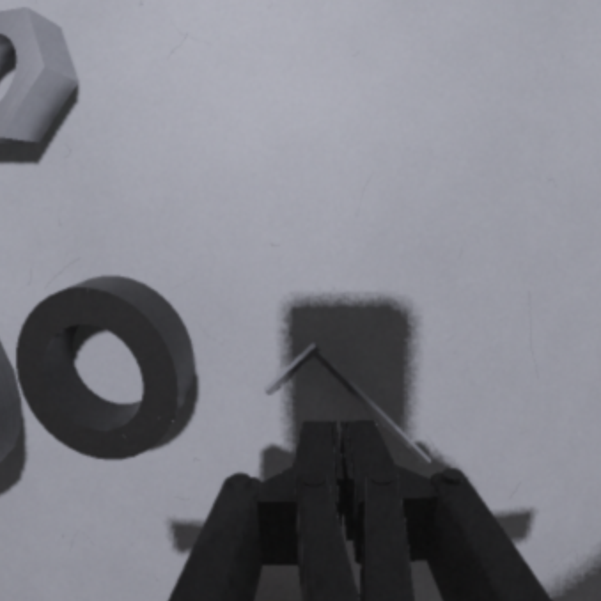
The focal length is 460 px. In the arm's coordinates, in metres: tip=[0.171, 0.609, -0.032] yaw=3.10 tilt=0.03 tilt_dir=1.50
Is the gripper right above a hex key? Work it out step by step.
Hex key: pixel (351, 389)
Where the gripper would land: (335, 422)
Error right in the picture ~ 0.004 m
Error up in the picture ~ 0.012 m
Picture right, in the arm's axes = (cos(yaw), sin(yaw)) = (cos(3.10), sin(3.10)) = (-0.999, 0.042)
Picture up, in the arm's axes = (-sin(yaw), cos(yaw)) = (-0.042, -0.999)
Move = error right * picture right + error up * picture up = 0.004 * (-0.999, 0.042) + 0.012 * (-0.042, -0.999) = (-0.005, -0.012) m
Goal = tip + move = (0.171, 0.609) + (-0.005, -0.012) = (0.166, 0.597) m
Length of the move = sqrt((-0.005)**2 + (-0.012)**2) = 0.013 m
Lined up (within 0.02 m)? 0.013 < 0.02, so yes
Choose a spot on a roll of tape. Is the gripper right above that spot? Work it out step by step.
Roll of tape: pixel (70, 392)
Where the gripper would land: (335, 422)
Error right in the picture ~ -0.083 m
Error up in the picture ~ 0.014 m
Picture right, in the arm's axes = (cos(yaw), sin(yaw)) = (cos(3.10), sin(3.10)) = (-0.999, 0.042)
Picture up, in the arm's axes = (-sin(yaw), cos(yaw)) = (-0.042, -0.999)
Move = error right * picture right + error up * picture up = -0.083 * (-0.999, 0.042) + 0.014 * (-0.042, -0.999) = (0.082, -0.017) m
Goal = tip + move = (0.171, 0.609) + (0.082, -0.017) = (0.253, 0.592) m
Length of the move = sqrt(0.082**2 + (-0.017)**2) = 0.084 m
Lined up (within 0.02 m)? 0.084 >= 0.02, so no
